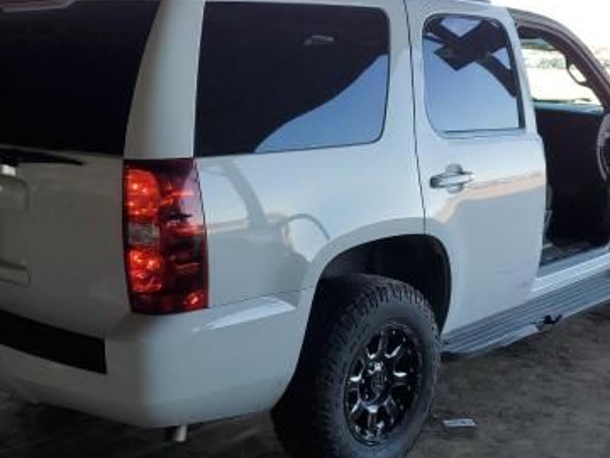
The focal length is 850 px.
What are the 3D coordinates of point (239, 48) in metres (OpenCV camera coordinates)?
(-0.20, -0.55, 2.65)

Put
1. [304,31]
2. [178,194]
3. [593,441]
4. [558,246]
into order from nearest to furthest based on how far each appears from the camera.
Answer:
[178,194] → [304,31] → [593,441] → [558,246]

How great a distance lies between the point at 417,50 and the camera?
3.21 metres

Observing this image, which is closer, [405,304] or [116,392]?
[116,392]

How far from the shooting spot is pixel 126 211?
238 centimetres

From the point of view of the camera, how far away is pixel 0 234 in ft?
9.03

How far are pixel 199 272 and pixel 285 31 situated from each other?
0.87 meters

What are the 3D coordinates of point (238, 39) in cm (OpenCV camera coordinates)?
(-20, -58, 265)

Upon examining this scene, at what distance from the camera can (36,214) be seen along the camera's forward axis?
2.61 m

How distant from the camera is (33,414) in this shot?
150 inches

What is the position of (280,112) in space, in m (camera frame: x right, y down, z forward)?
(-0.08, -0.37, 2.72)

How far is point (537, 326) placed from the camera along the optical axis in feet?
12.9

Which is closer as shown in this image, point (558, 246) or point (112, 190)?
point (112, 190)

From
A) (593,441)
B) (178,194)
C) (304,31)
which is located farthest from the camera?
(593,441)

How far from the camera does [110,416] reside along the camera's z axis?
2551mm

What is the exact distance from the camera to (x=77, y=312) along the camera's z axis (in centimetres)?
259

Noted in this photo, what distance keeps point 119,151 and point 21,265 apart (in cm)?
58

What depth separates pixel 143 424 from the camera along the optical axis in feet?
8.26

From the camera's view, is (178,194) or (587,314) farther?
(587,314)

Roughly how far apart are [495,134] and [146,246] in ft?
5.87

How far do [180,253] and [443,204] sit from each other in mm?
1239

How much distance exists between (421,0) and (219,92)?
3.71 feet

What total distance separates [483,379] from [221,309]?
2.14m
